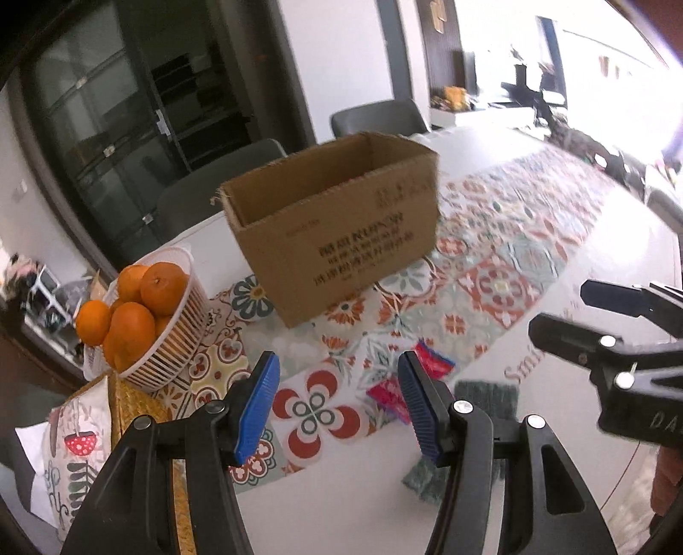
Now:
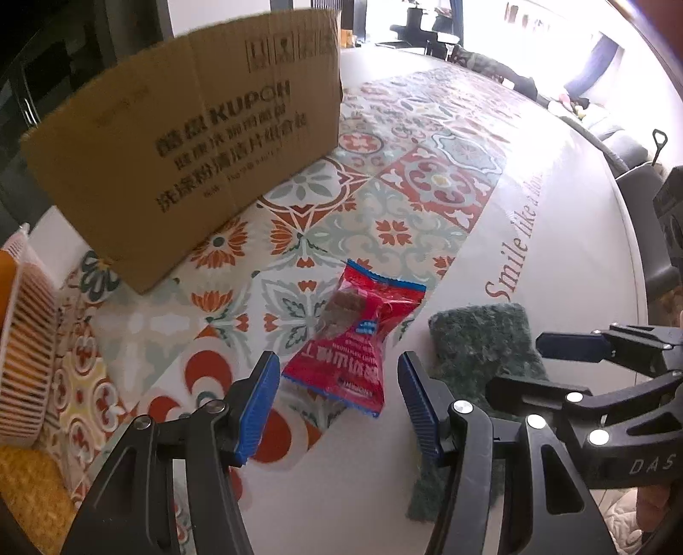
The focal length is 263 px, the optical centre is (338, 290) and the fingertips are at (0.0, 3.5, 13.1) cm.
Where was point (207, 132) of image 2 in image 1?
[350, 245]
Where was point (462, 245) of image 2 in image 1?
[498, 339]
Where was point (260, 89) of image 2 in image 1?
[383, 220]
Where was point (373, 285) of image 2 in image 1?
[429, 356]
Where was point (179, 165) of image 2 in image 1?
[330, 262]
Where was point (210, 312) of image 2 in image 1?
[332, 349]
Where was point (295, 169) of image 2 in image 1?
[402, 265]
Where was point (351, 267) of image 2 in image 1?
[421, 342]
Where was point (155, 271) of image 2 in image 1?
[301, 317]
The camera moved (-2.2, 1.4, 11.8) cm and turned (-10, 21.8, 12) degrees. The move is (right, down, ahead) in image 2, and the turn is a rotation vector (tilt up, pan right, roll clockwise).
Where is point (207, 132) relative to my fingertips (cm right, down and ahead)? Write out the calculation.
Same point in image 1: (350, 245)
Lens distortion: too large to triangulate
Depth by eye ~ 12.4 cm
Right of the camera ~ -8.0 cm
Down from the camera ~ -9.6 cm
From the fingertips = (right, down, depth) - fingertips = (-8.0, -9.6, 12.4) - (0.0, 3.5, 13.1) = (-8.0, -13.1, -0.7) cm
Would the fingertips close on that exact spot? no
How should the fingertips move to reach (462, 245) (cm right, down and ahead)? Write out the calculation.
Same point in image 1: (498, 339)
Lens distortion: too large to triangulate
Depth by eye ~ 18.9 cm
Right of the camera ~ 9.8 cm
Down from the camera ~ -3.6 cm
From the fingertips = (right, down, depth) - fingertips = (9.8, -3.6, 18.9) - (0.0, 3.5, 13.1) = (9.8, -7.1, 5.8) cm
Would the fingertips close on that exact spot? no
